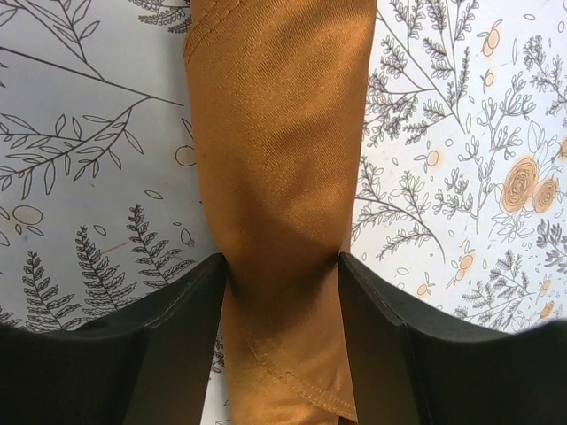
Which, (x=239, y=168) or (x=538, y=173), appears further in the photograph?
(x=538, y=173)

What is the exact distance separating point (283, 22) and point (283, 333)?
113 millimetres

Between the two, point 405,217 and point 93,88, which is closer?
point 93,88

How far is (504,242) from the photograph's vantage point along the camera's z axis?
0.846 ft

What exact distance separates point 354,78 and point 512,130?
159 mm

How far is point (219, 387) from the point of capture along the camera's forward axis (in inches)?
6.99

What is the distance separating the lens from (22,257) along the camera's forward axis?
0.385 feet

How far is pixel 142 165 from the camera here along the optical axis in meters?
0.125

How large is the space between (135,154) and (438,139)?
154mm

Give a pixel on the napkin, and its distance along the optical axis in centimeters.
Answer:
(280, 133), 11.0 centimeters

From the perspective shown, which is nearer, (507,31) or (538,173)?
(507,31)

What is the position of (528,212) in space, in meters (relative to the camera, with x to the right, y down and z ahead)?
(0.184, -0.003, 0.259)

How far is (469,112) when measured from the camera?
0.194 meters

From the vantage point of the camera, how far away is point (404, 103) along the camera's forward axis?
171 mm

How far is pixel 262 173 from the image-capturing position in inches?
4.49

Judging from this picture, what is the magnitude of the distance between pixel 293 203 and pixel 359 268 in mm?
32

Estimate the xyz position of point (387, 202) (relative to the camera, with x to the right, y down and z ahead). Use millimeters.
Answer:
(56, -8, 188)

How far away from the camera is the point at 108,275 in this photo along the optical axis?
13.3cm
